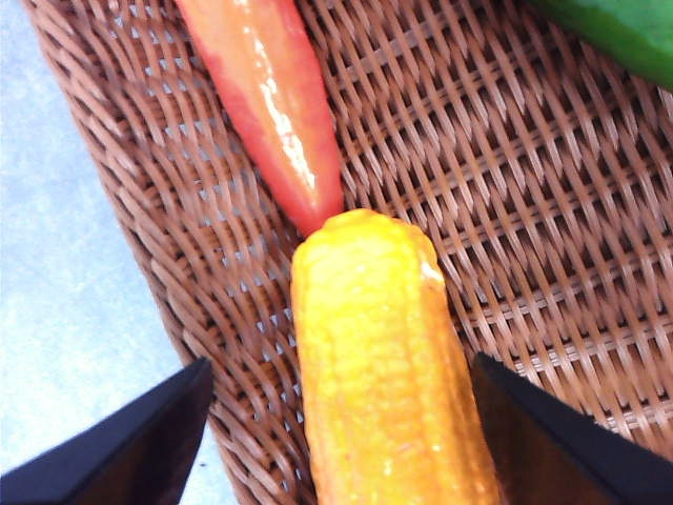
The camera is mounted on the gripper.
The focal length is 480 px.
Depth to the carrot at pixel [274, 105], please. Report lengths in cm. 13.5
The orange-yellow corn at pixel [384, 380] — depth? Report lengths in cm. 11.3
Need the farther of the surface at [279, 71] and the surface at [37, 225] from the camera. surface at [37, 225]
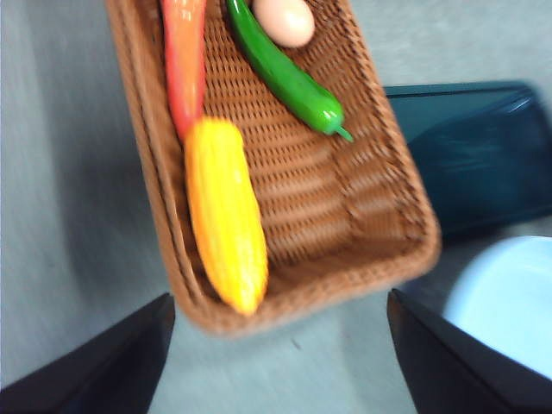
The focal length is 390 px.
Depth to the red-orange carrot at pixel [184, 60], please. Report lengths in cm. 29.3
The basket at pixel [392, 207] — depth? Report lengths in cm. 32.0
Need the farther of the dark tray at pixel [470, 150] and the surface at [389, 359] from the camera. dark tray at pixel [470, 150]
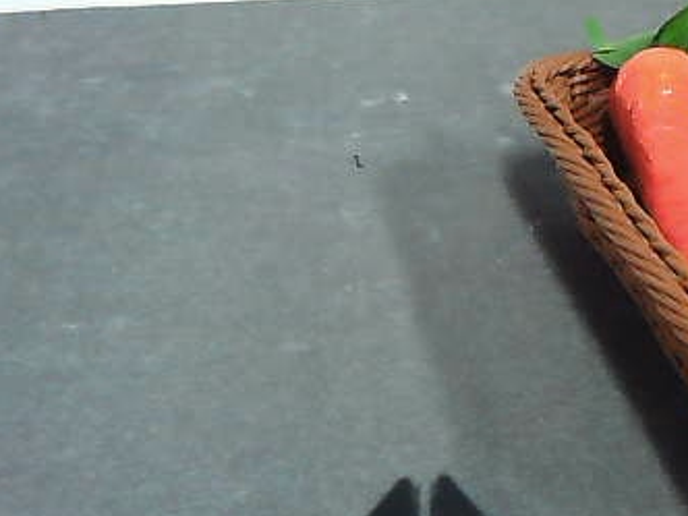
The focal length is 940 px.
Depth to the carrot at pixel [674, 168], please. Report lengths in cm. 33.9
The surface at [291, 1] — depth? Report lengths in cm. 71.7
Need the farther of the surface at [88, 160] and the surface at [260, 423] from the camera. surface at [88, 160]
